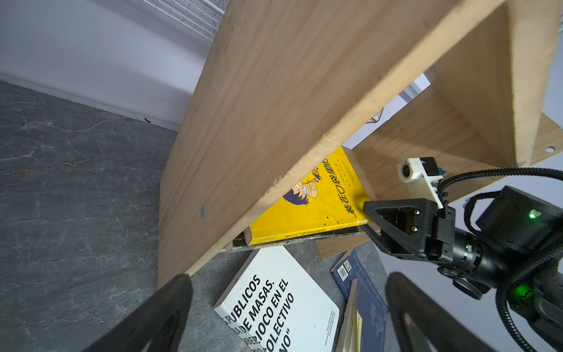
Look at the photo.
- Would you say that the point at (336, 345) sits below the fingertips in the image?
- yes
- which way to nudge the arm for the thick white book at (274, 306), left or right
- left
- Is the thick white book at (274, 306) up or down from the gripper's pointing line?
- down
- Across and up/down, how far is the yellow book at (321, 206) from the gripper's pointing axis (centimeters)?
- 4.7 centimeters right, 5.3 centimeters down
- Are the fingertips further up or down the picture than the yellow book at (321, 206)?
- down
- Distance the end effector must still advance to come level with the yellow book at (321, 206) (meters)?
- about 0.136 meters
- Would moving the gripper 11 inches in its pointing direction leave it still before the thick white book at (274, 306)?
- no
